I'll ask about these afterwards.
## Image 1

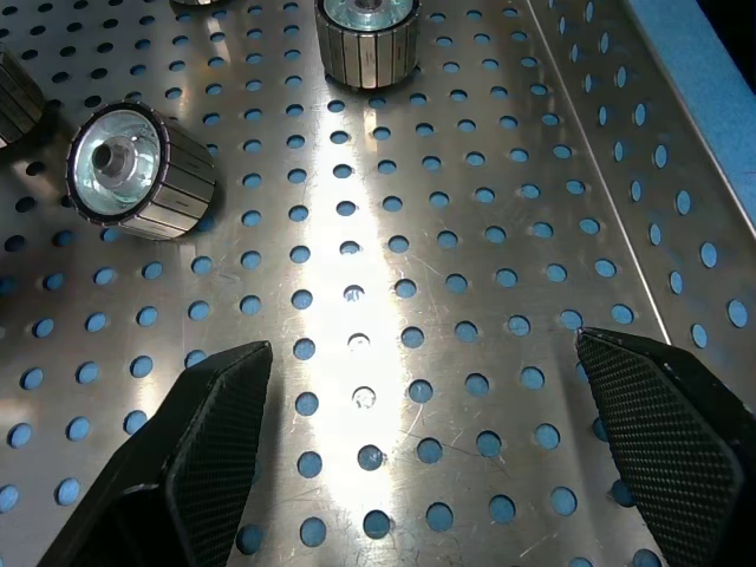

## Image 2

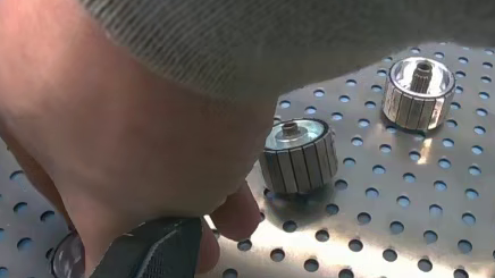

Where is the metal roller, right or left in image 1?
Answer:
left
